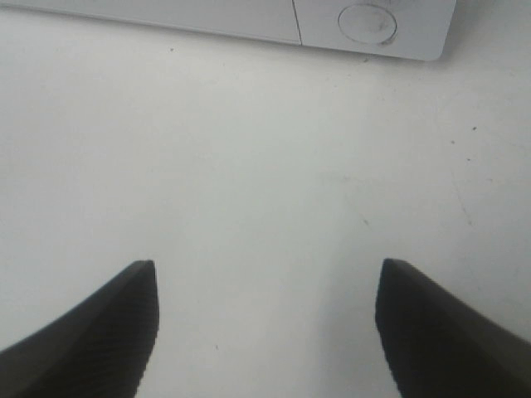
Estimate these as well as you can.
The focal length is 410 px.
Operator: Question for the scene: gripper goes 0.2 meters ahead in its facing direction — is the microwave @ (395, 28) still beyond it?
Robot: Nope.
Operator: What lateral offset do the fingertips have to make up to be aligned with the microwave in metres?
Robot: Close to 0.082 meters right.
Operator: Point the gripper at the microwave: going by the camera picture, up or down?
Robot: In the picture, up.
